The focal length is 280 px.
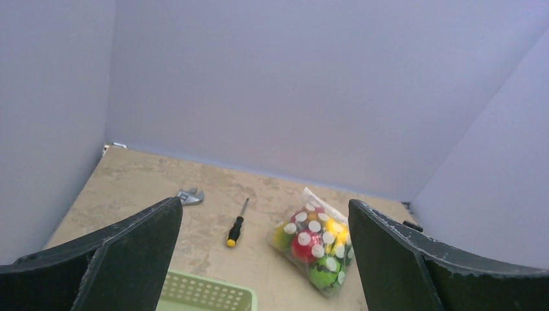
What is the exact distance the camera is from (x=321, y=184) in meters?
1.069

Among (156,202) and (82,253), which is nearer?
(82,253)

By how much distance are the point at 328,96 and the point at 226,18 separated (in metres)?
0.372

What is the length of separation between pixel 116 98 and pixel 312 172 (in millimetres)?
669

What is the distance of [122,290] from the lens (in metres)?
0.090

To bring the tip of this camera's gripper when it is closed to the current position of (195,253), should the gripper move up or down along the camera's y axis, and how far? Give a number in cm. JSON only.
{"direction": "down", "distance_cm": 19.3}

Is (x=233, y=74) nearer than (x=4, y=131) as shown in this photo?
No

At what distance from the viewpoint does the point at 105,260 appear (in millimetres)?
81

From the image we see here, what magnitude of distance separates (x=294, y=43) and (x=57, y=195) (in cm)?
67.3

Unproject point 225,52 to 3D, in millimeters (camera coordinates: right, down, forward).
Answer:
(-142, -284, 757)

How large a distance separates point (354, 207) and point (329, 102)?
0.788 metres

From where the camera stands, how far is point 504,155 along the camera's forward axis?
35.32 inches

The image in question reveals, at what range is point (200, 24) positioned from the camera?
0.710 metres

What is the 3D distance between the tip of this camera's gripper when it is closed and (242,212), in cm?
66.1

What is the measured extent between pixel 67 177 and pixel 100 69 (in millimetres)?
270

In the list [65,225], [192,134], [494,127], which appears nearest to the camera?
[65,225]

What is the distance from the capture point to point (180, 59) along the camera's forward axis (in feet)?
2.459

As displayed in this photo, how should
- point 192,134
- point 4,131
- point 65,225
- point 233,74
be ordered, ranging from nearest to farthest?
point 4,131 < point 65,225 < point 233,74 < point 192,134

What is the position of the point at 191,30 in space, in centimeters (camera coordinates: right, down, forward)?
(-22.2, -32.4, 71.6)

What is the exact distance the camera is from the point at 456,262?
0.067 m

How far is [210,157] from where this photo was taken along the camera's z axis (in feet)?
3.049

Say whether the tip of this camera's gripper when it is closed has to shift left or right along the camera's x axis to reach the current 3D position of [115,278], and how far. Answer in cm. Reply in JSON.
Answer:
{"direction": "left", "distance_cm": 4.3}

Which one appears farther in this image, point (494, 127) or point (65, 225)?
point (494, 127)

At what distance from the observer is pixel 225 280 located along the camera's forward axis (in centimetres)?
60.1

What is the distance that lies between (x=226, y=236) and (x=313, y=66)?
530 millimetres

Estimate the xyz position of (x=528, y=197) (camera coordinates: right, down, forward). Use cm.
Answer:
(73.7, 11.9, 81.3)

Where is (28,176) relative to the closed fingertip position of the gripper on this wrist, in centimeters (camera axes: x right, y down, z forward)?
(-41.5, 0.9, 32.0)
